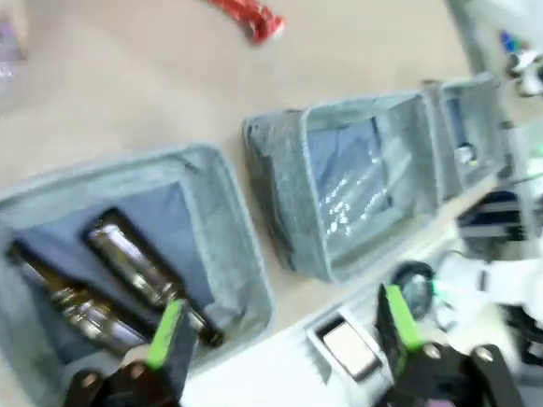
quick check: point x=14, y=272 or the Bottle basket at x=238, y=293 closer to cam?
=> point x=14, y=272
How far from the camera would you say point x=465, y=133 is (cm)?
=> 74.5 centimetres
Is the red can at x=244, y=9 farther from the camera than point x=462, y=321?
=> no
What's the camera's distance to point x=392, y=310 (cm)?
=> 11.8 centimetres
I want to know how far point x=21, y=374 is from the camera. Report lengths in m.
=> 0.225 metres
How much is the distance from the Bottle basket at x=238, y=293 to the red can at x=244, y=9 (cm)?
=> 37.9 centimetres
